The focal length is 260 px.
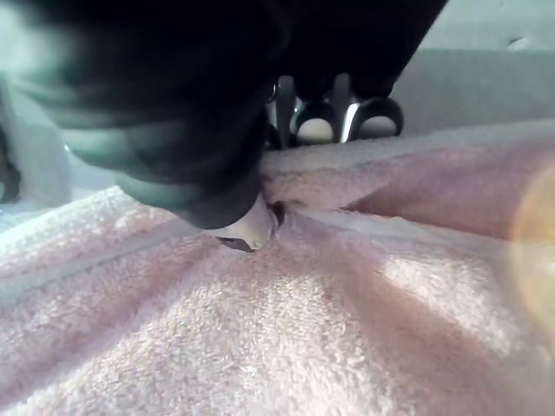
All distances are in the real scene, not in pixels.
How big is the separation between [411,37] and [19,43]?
0.269 ft

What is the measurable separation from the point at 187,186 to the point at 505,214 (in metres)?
0.139

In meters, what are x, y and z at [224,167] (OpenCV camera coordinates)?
(-0.012, -0.009, 0.061)

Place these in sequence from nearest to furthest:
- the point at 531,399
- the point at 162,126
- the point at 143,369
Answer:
the point at 162,126
the point at 143,369
the point at 531,399

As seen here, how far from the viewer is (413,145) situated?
0.110m

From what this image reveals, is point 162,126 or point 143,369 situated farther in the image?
point 143,369

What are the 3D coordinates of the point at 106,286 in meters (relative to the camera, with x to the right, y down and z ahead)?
(-0.060, 0.027, 0.088)

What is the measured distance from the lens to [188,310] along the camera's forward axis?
0.089 m

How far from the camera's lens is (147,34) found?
0.121ft

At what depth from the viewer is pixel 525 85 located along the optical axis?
0.340ft

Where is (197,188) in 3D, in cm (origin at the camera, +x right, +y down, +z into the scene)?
(-1.9, -0.5, 6.2)

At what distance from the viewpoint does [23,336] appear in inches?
3.27

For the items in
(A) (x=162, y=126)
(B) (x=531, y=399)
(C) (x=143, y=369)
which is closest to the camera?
(A) (x=162, y=126)

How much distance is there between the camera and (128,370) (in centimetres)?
8.5

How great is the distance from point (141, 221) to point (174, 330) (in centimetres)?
3.9

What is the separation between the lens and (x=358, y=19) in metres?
0.063

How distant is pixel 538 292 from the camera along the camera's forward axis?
117mm

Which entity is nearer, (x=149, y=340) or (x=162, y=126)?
(x=162, y=126)

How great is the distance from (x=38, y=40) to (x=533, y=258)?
178 mm

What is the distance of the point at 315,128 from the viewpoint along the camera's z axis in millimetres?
101

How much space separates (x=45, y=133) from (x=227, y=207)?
9.9 cm
